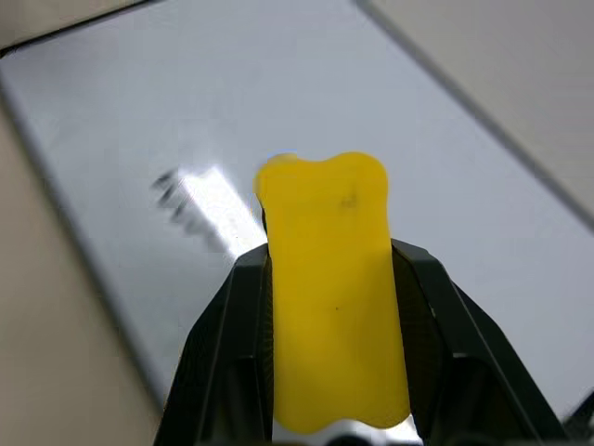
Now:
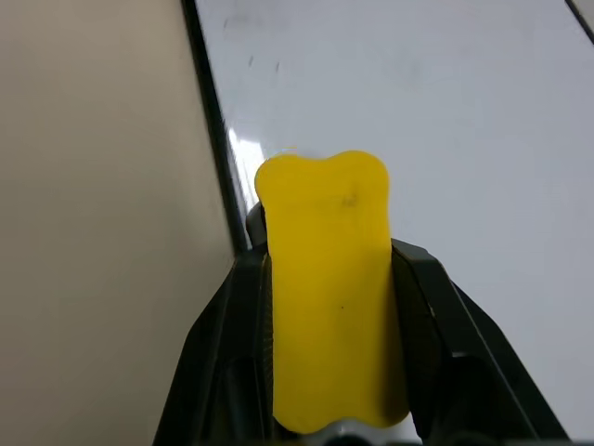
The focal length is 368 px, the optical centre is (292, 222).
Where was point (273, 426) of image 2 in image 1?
on the gripper
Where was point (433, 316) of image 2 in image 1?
on the gripper
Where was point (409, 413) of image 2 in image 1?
on the gripper
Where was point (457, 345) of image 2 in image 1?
on the gripper
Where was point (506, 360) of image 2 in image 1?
on the gripper
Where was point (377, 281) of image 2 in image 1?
moved
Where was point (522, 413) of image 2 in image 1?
on the gripper
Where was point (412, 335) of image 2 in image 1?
on the gripper
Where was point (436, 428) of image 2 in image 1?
on the gripper
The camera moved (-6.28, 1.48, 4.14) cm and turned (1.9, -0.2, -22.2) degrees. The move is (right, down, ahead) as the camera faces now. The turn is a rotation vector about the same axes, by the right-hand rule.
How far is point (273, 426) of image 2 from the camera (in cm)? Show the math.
Same point in image 1: it moves with the camera, so can't triangulate
Depth ≈ 7.5 cm
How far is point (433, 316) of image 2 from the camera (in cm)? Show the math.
Same point in image 1: it moves with the camera, so can't triangulate
Depth ≈ 6.5 cm
